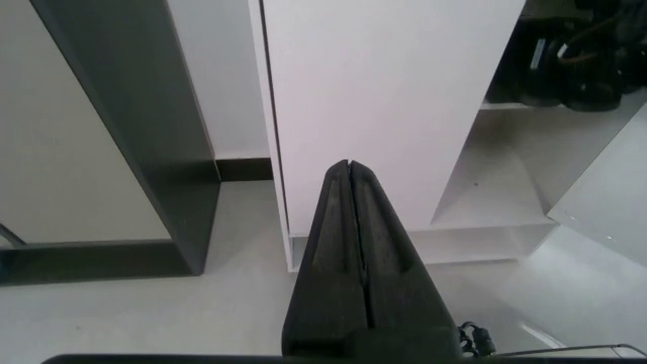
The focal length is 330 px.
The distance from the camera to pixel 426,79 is twenty-seven centimetres.
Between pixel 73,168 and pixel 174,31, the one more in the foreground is pixel 73,168.
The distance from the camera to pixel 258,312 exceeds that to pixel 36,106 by twenty centimetres.
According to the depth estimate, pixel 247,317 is forty-six centimetres from the camera.
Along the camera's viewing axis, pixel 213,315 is forty-six centimetres out.
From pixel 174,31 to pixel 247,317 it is thirty-nine centimetres.
